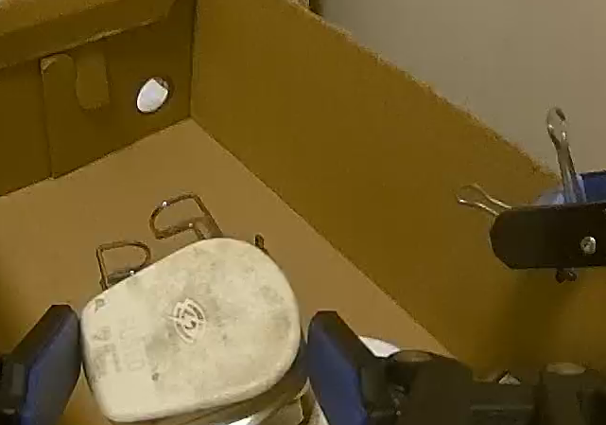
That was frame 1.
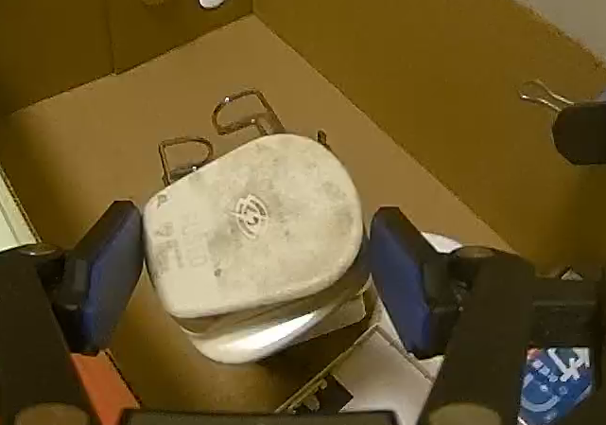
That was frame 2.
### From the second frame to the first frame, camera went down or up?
Up

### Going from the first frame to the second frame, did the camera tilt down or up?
Down

